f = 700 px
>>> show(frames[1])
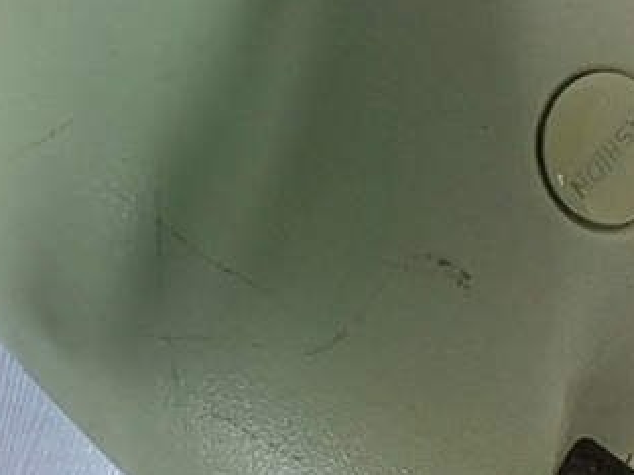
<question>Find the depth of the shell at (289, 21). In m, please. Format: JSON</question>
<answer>{"value_m": 0.104}</answer>
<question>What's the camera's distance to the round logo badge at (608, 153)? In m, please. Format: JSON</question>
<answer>{"value_m": 0.100}</answer>
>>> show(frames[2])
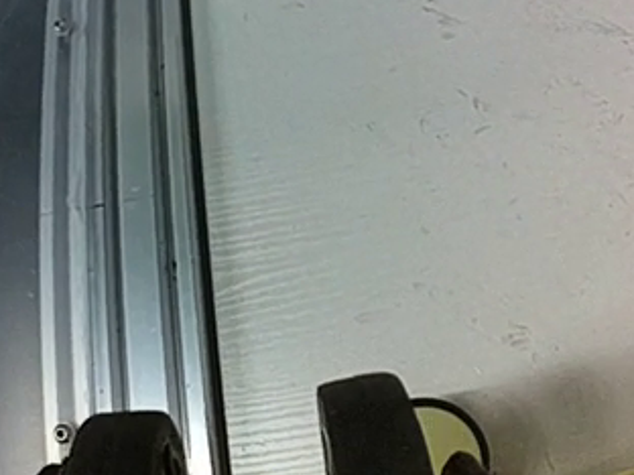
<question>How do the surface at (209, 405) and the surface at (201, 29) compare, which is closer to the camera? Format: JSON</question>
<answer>{"value": "surface at (209, 405)"}</answer>
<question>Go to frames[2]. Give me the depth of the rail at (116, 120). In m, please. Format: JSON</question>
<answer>{"value_m": 0.376}</answer>
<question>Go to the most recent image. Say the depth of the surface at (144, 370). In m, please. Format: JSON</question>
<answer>{"value_m": 0.334}</answer>
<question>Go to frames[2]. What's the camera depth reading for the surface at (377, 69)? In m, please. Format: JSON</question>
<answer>{"value_m": 0.369}</answer>
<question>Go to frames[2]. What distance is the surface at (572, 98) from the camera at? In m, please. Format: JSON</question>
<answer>{"value_m": 0.345}</answer>
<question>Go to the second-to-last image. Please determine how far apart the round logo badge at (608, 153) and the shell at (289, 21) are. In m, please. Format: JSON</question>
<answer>{"value_m": 0.053}</answer>
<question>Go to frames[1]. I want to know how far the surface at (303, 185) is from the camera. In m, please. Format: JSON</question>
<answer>{"value_m": 0.104}</answer>
